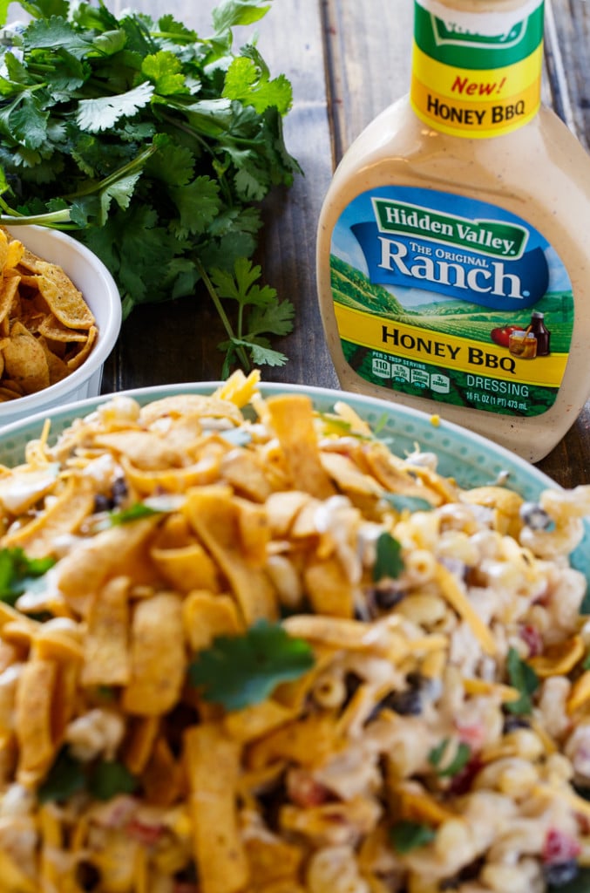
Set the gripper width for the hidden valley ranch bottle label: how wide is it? 3.4 inches
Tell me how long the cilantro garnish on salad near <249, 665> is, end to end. 1.2 inches
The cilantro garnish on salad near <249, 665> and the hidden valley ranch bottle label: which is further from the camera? the hidden valley ranch bottle label
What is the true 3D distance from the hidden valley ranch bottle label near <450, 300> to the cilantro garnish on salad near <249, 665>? 6.9 inches
